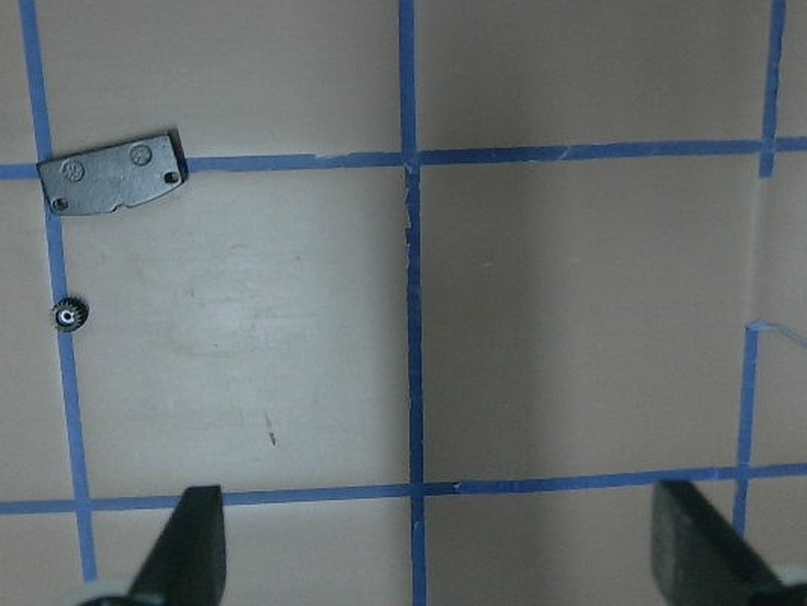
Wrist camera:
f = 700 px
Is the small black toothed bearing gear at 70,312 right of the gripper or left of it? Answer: That's left.
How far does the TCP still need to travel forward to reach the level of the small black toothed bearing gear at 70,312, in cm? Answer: Approximately 30.8 cm.
